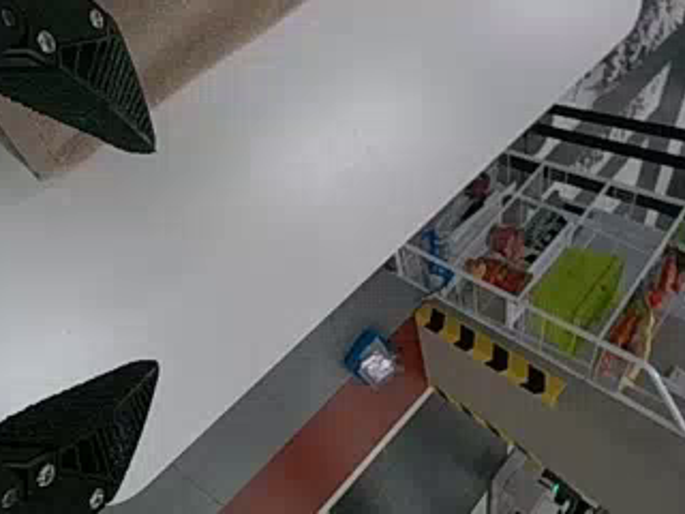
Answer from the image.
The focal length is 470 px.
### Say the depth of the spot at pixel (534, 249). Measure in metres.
about 2.37m

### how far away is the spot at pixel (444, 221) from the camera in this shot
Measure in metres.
about 2.13m

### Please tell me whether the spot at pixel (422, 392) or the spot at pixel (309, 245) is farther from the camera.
the spot at pixel (422, 392)

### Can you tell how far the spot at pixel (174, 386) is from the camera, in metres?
about 0.46m

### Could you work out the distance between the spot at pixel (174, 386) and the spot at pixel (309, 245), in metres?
about 0.20m

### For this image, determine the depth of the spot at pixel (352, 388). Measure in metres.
about 2.40m

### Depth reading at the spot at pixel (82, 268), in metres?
about 0.35m

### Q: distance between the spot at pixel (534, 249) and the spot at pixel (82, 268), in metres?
about 2.34m

